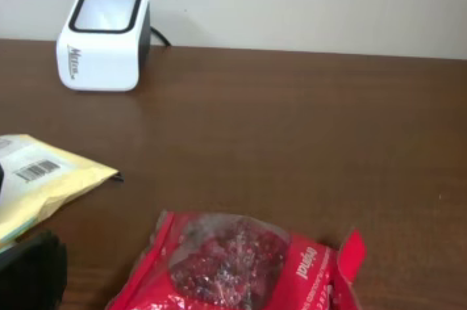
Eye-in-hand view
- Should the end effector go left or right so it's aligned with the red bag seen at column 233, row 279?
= left
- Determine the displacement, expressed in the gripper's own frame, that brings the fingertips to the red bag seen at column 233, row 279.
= left: 0.021 m / down: 0.126 m / forward: 0.109 m
